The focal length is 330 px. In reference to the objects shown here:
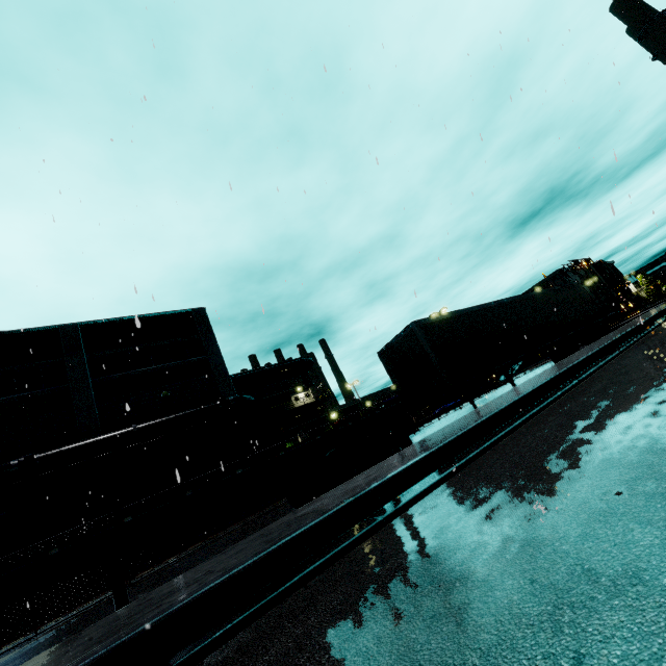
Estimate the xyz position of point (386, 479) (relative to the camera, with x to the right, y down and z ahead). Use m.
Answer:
(0.60, 1.64, 3.72)

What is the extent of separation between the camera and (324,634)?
1632mm

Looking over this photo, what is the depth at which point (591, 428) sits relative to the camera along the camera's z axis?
2.84m

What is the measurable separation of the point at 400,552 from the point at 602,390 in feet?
12.2

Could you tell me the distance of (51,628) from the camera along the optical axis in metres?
8.43

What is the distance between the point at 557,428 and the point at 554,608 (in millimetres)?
2908

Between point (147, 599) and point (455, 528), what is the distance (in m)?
3.82

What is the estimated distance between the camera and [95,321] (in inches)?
861

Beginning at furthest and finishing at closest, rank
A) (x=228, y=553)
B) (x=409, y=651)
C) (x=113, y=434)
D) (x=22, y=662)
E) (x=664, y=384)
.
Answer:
1. (x=113, y=434)
2. (x=22, y=662)
3. (x=228, y=553)
4. (x=664, y=384)
5. (x=409, y=651)

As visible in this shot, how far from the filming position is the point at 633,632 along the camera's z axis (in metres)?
0.85

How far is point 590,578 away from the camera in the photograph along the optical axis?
1113mm

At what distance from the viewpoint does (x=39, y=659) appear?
11.3 ft

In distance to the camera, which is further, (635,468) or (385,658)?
(635,468)

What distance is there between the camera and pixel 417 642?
1226 millimetres

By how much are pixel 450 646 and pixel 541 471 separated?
167cm

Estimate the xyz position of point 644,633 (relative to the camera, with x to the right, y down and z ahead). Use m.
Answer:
(0.78, 0.75, 0.83)

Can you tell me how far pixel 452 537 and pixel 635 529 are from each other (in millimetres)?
1012

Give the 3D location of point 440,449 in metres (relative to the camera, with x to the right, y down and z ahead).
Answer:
(1.38, 1.49, 4.28)

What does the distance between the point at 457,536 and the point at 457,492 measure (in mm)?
1019

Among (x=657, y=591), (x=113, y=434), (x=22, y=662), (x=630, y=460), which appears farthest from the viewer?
(x=113, y=434)

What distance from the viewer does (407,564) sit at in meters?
1.96

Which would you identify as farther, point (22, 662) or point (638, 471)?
point (22, 662)
